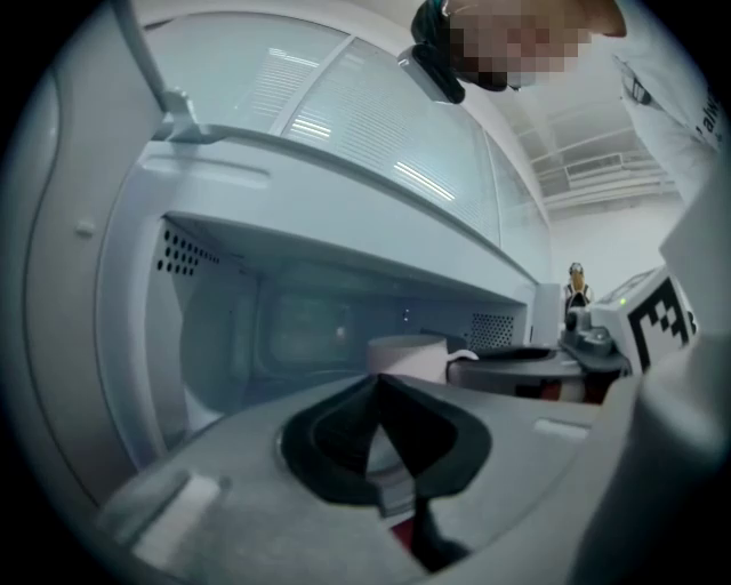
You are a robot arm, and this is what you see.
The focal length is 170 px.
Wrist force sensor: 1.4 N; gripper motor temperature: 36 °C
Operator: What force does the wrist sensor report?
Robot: 1.4 N
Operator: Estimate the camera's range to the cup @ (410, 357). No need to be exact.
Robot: 131 millimeters
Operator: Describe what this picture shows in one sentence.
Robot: A wide-angle view from a gripper shows an open microwave with a pale mug at its opening, while a person with a blurred face leans in at the top right.
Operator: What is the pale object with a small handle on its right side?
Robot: It is a mug.
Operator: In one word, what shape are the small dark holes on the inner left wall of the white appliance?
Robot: Round
